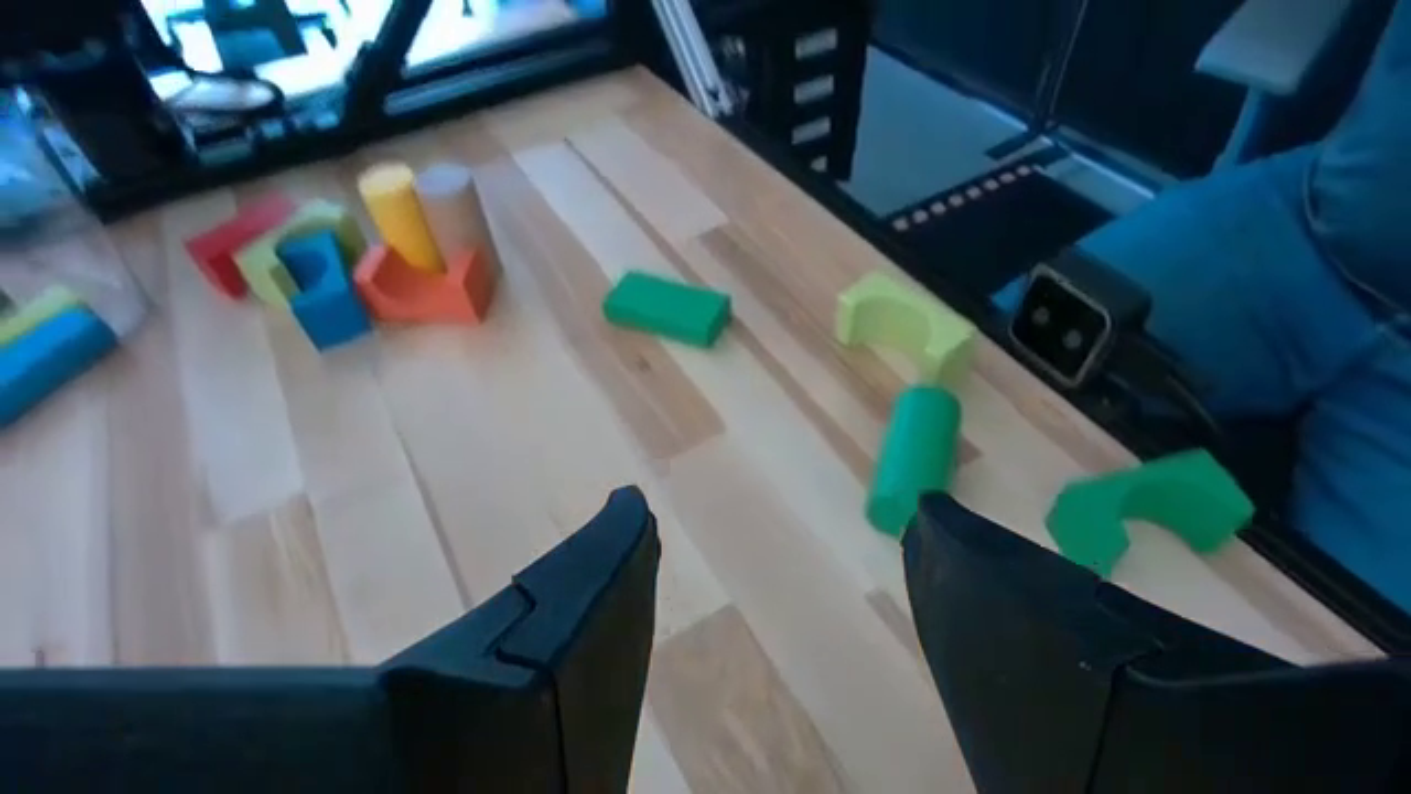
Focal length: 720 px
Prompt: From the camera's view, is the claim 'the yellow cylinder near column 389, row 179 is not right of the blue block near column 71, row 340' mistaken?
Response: yes

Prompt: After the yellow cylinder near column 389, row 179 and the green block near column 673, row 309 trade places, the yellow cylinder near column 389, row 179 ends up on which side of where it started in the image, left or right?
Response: right

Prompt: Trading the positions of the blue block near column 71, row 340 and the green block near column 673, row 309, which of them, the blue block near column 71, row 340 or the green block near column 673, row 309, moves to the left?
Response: the green block

